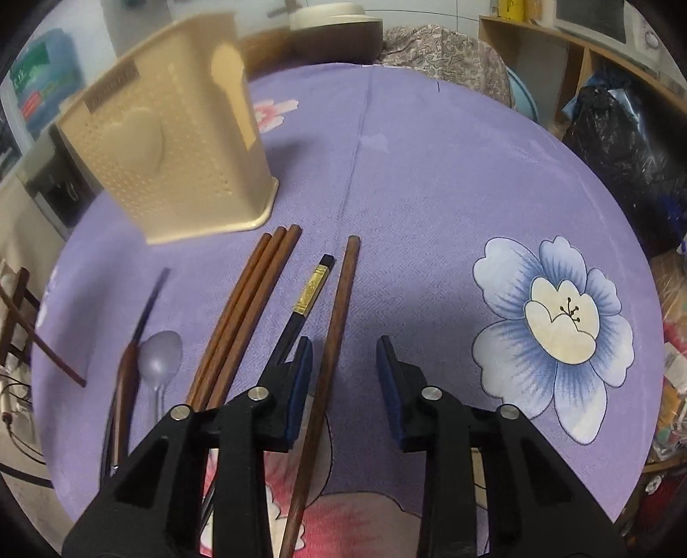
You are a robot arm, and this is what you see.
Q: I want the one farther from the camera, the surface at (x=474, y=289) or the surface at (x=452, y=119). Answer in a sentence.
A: Between the surface at (x=474, y=289) and the surface at (x=452, y=119), the greater distance from the camera belongs to the surface at (x=452, y=119).
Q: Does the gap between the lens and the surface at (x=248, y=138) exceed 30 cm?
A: no
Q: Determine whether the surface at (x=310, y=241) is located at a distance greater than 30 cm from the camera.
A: no
